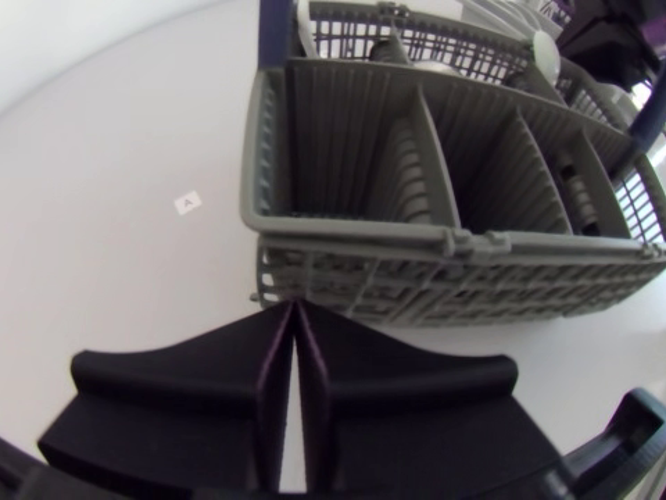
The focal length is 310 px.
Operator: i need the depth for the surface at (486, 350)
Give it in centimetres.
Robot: 18.1
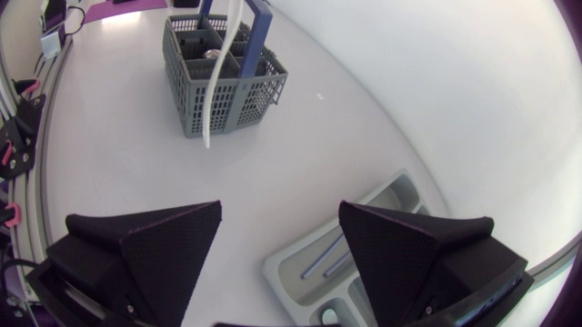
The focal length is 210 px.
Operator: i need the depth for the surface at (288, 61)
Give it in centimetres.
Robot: 56.2
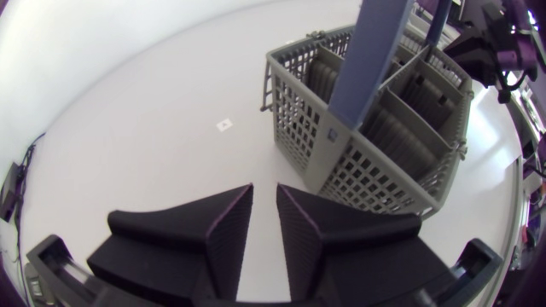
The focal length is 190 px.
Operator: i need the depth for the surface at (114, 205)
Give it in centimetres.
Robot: 18.7
